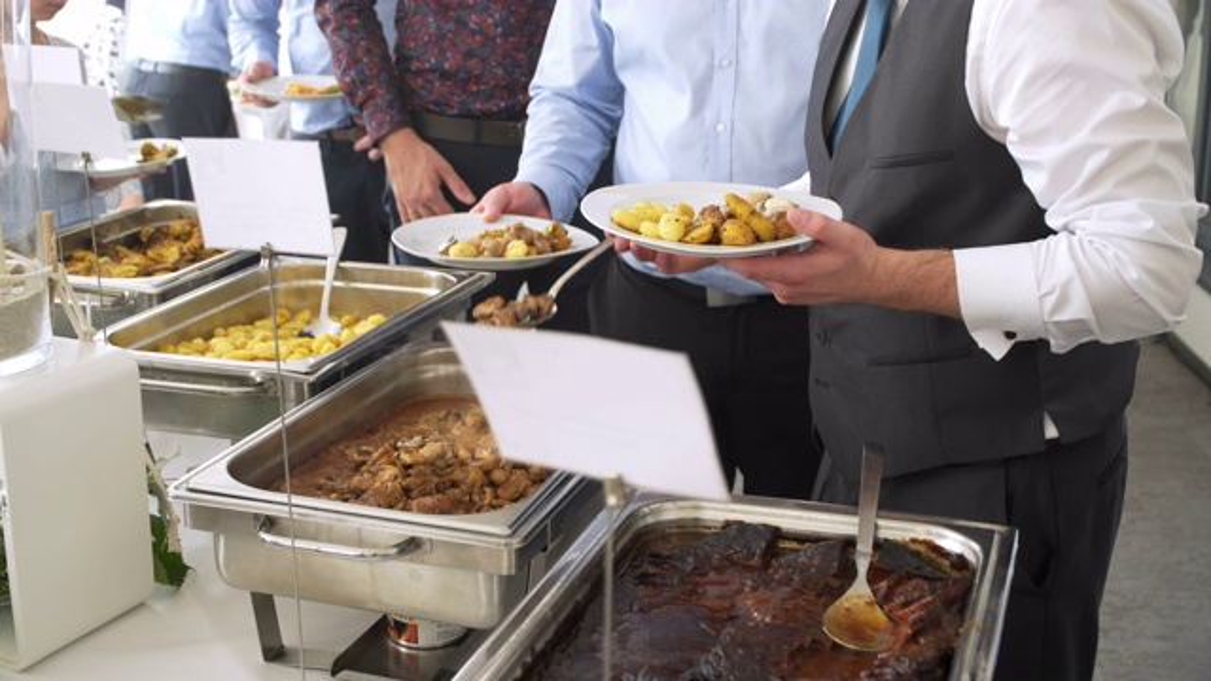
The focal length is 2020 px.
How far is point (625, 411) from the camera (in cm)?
150.3
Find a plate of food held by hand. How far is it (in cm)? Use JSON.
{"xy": [704, 216], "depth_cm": 206.9}
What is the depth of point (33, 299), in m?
1.996
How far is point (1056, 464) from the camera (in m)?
2.076
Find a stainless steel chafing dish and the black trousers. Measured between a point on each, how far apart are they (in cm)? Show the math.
Stainless steel chafing dish: pixel (375, 536), depth ≈ 192.8 cm
Black trousers: pixel (727, 371), depth ≈ 257.5 cm
Gap across the image ≈ 40.2 cm
Depth gap = 257.5 - 192.8 = 64.7 cm
Straight-line distance = √(gap across the image² + depth gap²) = √(40.2² + 64.7²) = 76.2 cm
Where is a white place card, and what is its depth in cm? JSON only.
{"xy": [595, 405], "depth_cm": 150.8}
